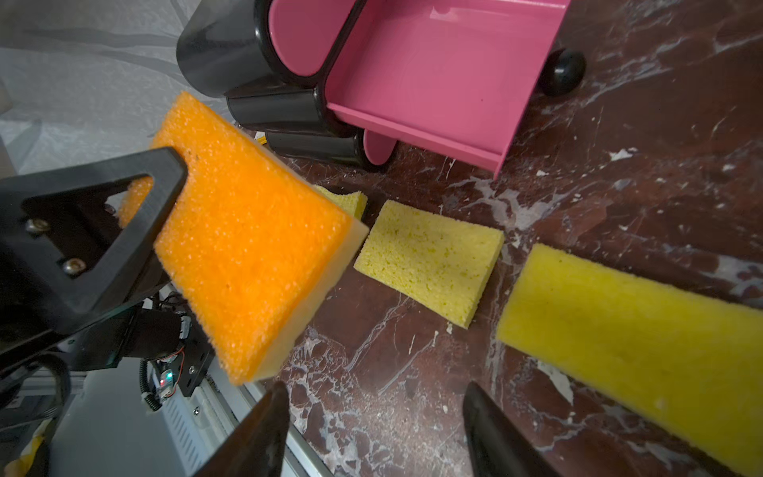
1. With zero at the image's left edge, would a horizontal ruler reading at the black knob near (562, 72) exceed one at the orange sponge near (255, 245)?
yes
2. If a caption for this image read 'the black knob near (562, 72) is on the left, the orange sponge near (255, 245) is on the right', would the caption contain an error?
yes
